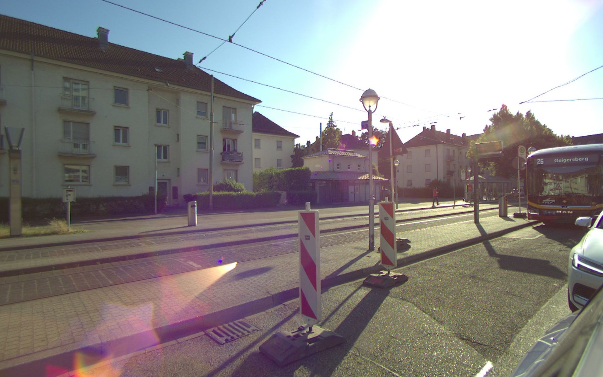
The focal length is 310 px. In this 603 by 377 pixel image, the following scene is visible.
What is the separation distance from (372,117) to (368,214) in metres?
12.5

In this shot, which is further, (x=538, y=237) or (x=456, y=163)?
(x=456, y=163)

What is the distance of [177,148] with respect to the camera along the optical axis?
1055 inches

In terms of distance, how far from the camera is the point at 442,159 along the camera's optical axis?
60.5 m

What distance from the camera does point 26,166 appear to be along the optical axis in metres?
20.0

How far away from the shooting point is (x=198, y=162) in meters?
27.6

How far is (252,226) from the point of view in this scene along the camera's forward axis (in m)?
13.7

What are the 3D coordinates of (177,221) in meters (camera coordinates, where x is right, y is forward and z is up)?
(-6.06, 15.78, -1.80)

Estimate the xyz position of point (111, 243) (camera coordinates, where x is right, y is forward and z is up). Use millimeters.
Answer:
(-5914, 9887, -1772)

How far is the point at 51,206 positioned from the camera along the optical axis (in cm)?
1761

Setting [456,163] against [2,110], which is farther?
[456,163]

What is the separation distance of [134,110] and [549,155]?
2603cm

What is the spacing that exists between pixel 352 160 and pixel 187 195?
20.7 metres

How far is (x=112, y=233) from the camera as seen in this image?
1113 cm

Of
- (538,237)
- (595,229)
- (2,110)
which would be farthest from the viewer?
(2,110)

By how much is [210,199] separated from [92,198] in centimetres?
755

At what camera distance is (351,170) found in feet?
125

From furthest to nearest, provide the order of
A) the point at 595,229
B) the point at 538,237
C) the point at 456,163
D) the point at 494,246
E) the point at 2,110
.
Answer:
the point at 456,163 → the point at 2,110 → the point at 538,237 → the point at 494,246 → the point at 595,229

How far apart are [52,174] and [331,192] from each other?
23.3m

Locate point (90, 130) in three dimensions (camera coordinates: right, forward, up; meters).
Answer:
(-14.81, 22.35, 3.76)

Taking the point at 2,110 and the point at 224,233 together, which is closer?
the point at 224,233

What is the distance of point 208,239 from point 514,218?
44.1 ft

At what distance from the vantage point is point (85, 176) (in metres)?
26.1
